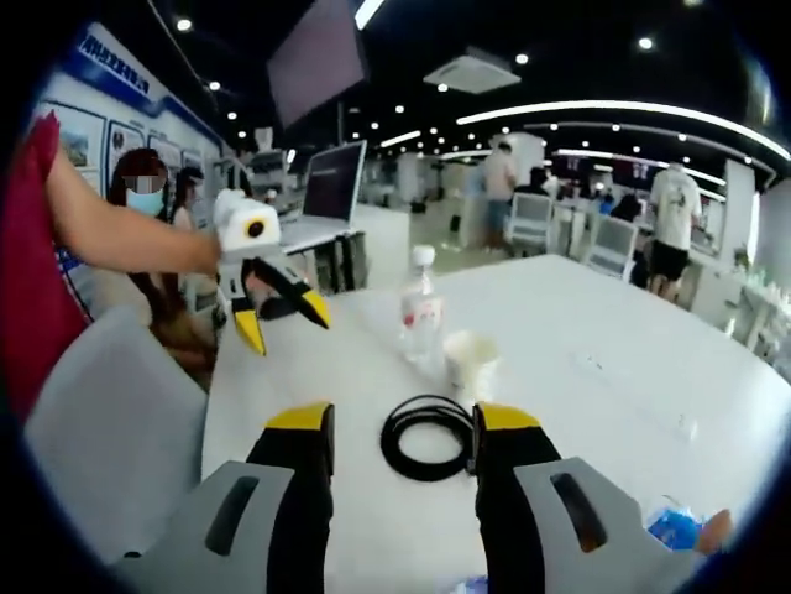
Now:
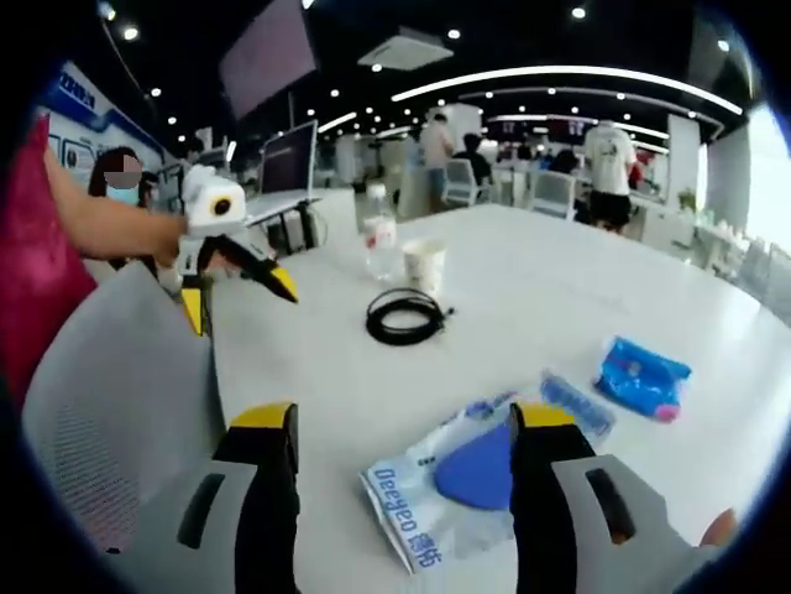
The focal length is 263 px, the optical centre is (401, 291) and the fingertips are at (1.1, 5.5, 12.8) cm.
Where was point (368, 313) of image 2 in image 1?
[388, 421]
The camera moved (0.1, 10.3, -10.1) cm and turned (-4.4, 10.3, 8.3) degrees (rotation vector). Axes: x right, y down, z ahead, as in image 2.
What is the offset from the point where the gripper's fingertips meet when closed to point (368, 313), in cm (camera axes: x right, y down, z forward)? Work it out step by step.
Match in image 1: (388, 421)
Lens distortion: too large to triangulate
Estimated depth: about 37.9 cm
Right of the camera = (x - centre x) * depth / focal length = (368 - 401) * 37.9 / 263 = -4.8 cm
Down from the camera = (y - centre y) * depth / focal length = (313 - 291) * 37.9 / 263 = 3.2 cm
Offset = (right, down, depth) - fingertips = (-4.8, 3.2, 37.9) - (1.1, 5.5, 12.8) = (-5.9, -2.3, 25.1) cm
Would closing now pinch that exact spot? no
